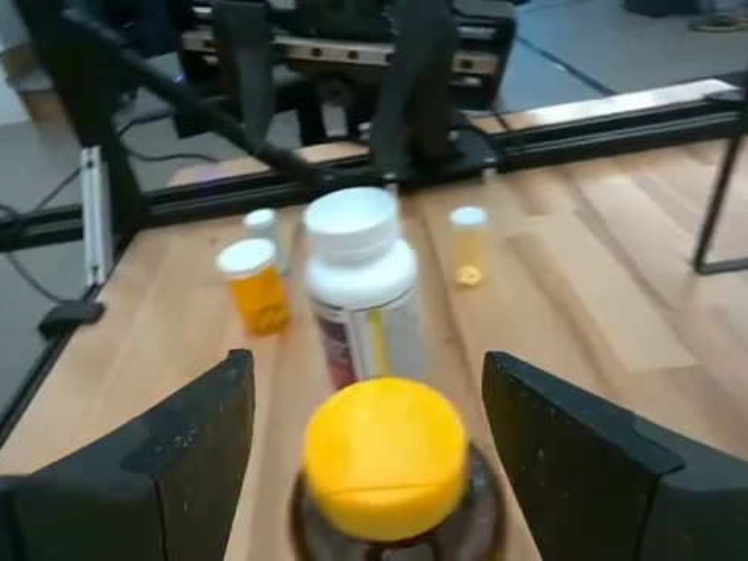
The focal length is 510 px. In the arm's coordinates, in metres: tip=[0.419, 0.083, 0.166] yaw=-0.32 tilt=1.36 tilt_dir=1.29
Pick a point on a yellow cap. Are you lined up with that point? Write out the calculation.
Yellow cap: at (388, 449)
Spot straight below the gripper: (398, 486)
Gap right in the image ~ -0.002 m
Gap up in the image ~ 0.012 m
Image right, in the arm's axes = (cos(yaw), sin(yaw)) = (cos(-0.32), sin(-0.32)) = (0.949, -0.315)
Image up, in the arm's axes = (-sin(yaw), cos(yaw)) = (0.315, 0.949)
Move = gap right * image right + gap up * image up = -0.002 * (0.949, -0.315) + 0.012 * (0.315, 0.949) = (0.002, 0.012) m
New position = tip + move = (0.419, 0.083) + (0.002, 0.012) = (0.421, 0.095) m
Length of the move = sqrt(0.002**2 + 0.012**2) = 0.012 m
Lined up (within 0.02 m)? 0.012 < 0.02, so yes
